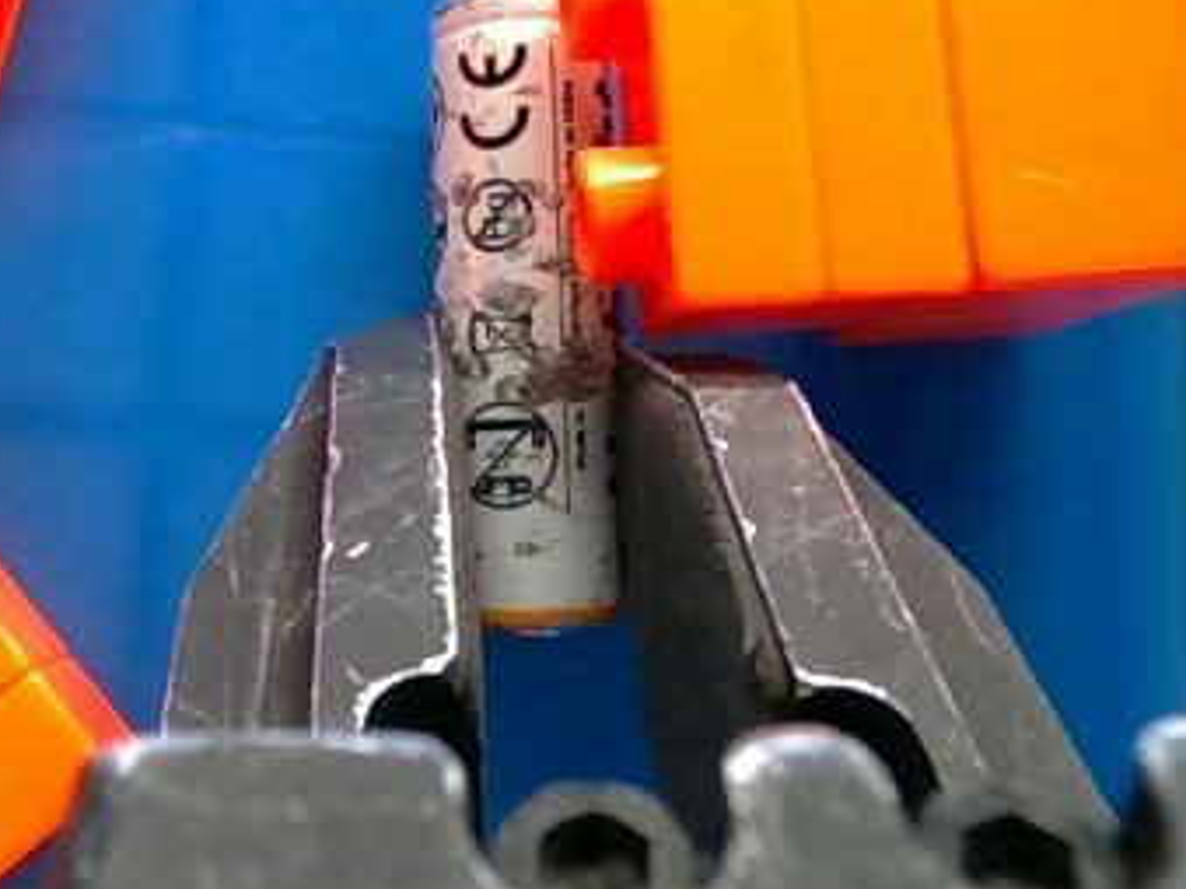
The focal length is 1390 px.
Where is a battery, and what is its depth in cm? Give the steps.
Pixel: (530, 337)
Opposite edges: (435, 311), (613, 302)
Size in the image = sqrt((613 - 435)^2 + (311 - 302)^2) = 178 px
Real size ≈ 1.4 cm
Depth = focal length * real size / size in the image = 1390 * 1.4 / 178 = 10.9 cm
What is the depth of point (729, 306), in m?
0.094
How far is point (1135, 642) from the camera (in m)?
0.128
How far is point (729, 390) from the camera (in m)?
0.090
